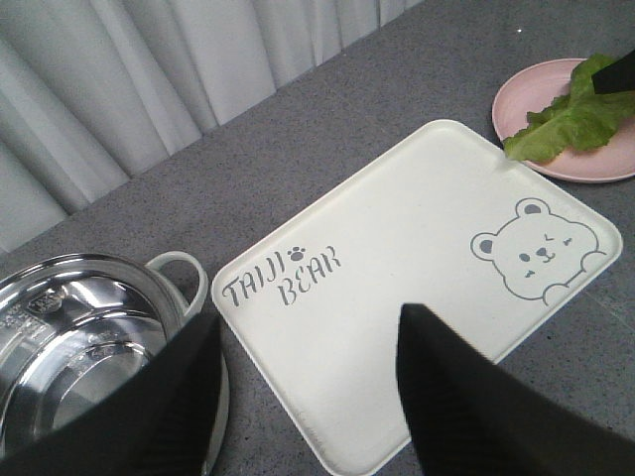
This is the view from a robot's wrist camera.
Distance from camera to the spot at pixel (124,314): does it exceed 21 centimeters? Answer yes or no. Yes.
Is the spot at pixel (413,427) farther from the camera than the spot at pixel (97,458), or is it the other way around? spot at pixel (413,427)
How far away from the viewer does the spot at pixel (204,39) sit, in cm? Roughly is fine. 63
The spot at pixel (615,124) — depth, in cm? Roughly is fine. 58
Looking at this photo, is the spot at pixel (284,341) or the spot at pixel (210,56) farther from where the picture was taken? spot at pixel (210,56)
